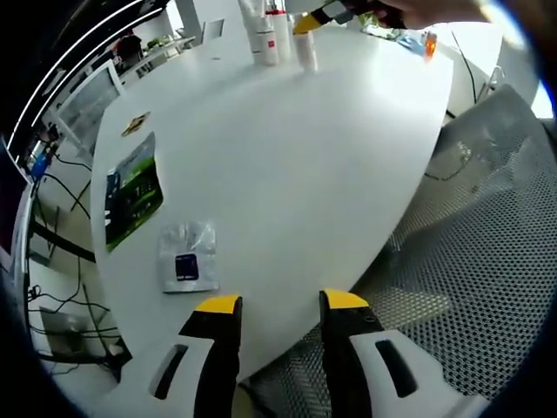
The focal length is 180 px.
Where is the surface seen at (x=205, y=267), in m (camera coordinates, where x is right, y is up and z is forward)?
(-0.062, -0.047, 0.135)

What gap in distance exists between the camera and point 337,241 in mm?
136

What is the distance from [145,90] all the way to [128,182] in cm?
48.8

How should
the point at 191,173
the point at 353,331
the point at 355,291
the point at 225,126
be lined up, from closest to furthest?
the point at 353,331 → the point at 355,291 → the point at 191,173 → the point at 225,126

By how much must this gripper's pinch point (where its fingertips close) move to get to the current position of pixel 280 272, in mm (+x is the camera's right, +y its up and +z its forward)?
(1, 4, 6)

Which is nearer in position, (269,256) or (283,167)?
(269,256)

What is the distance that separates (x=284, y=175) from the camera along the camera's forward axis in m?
0.167

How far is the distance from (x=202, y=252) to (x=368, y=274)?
134 mm

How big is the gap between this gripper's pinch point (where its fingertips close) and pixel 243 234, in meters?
0.046

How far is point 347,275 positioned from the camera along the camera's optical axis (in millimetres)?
124

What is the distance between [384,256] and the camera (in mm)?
128

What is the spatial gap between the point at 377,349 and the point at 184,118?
0.331 metres

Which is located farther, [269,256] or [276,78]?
[276,78]

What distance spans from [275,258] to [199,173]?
0.118 meters

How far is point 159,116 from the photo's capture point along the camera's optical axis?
0.855 feet

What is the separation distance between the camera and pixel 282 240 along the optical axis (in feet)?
0.461

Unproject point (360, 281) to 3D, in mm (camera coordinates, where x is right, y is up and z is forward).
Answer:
(59, -54, 121)

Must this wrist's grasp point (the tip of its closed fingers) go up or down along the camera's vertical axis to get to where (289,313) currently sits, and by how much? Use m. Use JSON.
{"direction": "down", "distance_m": 0.024}

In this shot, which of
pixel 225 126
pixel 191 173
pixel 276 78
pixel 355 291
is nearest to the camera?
pixel 355 291

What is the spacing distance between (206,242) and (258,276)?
0.053 metres

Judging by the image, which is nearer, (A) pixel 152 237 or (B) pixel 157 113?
(A) pixel 152 237

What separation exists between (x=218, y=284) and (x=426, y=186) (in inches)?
8.52

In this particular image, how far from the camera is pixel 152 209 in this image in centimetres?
16.4

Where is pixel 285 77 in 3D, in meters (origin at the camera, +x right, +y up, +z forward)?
(0.005, 0.226, 0.260)

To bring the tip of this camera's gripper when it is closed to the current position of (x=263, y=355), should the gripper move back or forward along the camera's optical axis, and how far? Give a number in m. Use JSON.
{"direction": "back", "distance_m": 0.021}

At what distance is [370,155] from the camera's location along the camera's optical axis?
0.555 feet

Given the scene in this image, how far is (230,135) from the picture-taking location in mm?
200
